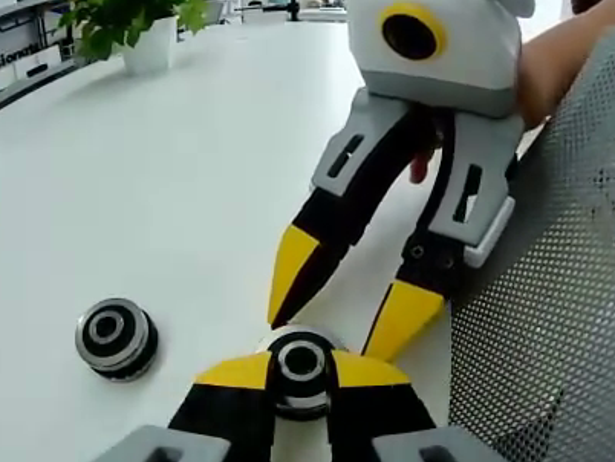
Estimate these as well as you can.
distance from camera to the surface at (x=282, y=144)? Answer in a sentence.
That's 313 mm.

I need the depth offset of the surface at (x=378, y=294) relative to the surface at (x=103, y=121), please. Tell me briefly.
Estimated -224 mm.

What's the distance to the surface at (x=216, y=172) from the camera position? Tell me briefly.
About 276 mm.

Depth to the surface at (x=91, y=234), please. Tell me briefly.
Looks like 211 mm.

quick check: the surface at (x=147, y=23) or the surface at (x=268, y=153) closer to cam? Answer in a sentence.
The surface at (x=268, y=153) is nearer.

